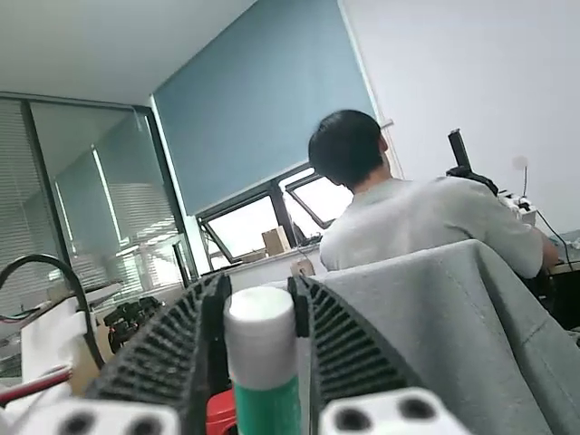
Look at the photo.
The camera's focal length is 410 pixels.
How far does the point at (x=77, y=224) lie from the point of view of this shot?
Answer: 2.87 metres
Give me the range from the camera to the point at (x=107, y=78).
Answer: 2.96 metres
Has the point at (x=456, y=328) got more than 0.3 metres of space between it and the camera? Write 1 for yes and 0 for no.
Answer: 1
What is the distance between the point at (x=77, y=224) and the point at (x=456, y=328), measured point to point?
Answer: 2.85 metres
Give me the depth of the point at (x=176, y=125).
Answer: 3.25 metres
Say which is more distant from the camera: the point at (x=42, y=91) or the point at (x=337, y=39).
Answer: the point at (x=42, y=91)
